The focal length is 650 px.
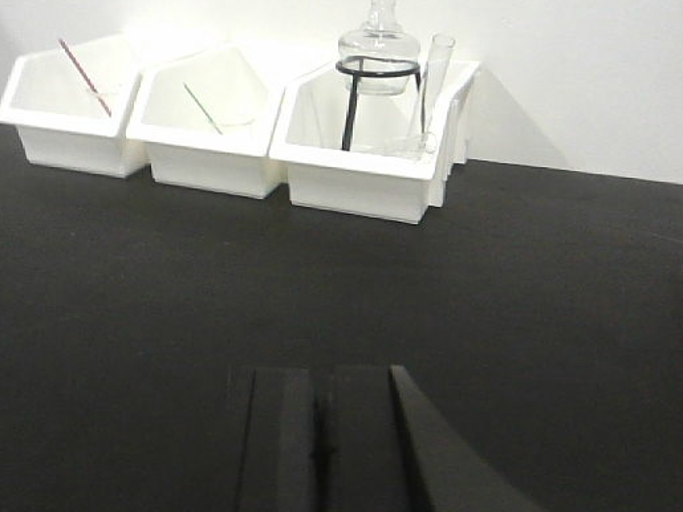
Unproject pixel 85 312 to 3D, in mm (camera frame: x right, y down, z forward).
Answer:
(-183, 40, 464)

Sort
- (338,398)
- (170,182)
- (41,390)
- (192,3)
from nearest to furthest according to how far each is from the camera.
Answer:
(338,398), (41,390), (170,182), (192,3)

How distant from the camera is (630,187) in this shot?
2.313 ft

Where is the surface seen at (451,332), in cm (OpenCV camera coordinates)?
(7.6, 5.3, 45.5)

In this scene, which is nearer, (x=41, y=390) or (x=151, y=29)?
(x=41, y=390)

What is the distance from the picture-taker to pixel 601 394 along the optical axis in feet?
1.317

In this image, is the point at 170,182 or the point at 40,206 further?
the point at 170,182

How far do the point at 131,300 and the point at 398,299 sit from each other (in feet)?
0.646

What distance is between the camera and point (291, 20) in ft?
2.538

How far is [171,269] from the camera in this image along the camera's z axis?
20.53 inches

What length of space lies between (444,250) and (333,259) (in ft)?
0.320

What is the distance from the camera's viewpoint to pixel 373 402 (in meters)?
0.102

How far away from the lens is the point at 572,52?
0.691m

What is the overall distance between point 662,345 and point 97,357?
0.371m

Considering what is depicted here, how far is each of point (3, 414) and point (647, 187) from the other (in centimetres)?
63.6

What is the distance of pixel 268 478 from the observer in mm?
85

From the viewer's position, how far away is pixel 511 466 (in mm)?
347
